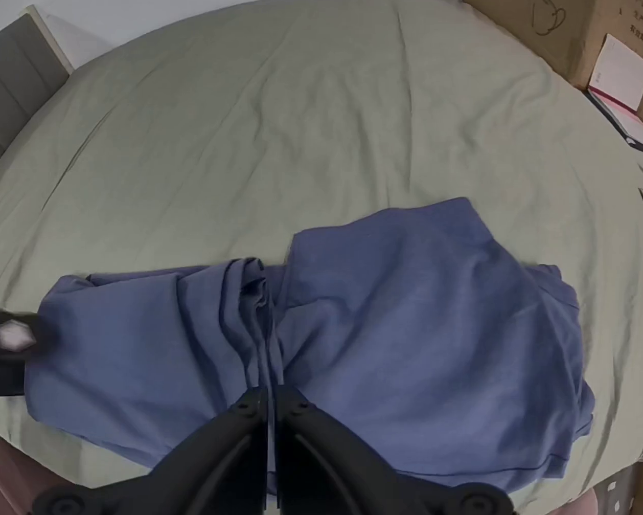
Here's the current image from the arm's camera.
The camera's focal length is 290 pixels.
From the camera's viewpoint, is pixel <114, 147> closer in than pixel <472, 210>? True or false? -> False
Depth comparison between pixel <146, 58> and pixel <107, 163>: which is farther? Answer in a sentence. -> That would be pixel <146, 58>.
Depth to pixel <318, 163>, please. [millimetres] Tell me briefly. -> 266 mm.
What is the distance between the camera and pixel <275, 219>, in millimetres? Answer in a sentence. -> I'd say 236 mm.
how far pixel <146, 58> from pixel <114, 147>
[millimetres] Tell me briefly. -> roughly 408 mm
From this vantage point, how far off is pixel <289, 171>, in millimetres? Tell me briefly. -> Around 263 mm.
